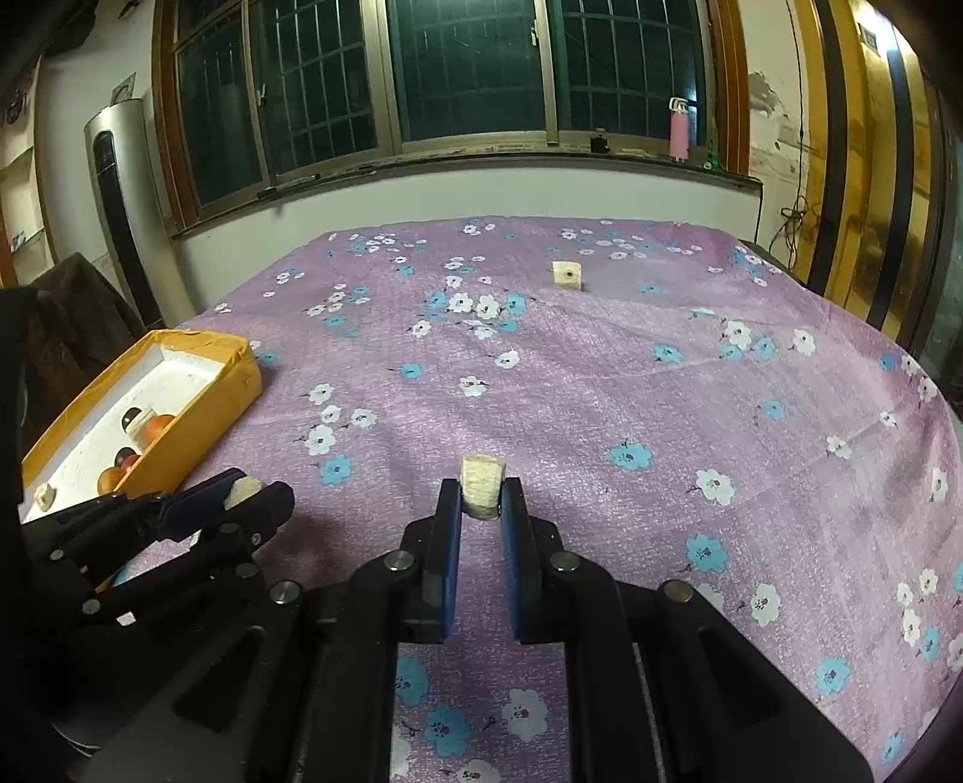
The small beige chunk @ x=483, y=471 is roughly 12 millimetres across.
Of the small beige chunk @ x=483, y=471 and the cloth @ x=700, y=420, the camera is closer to the small beige chunk.
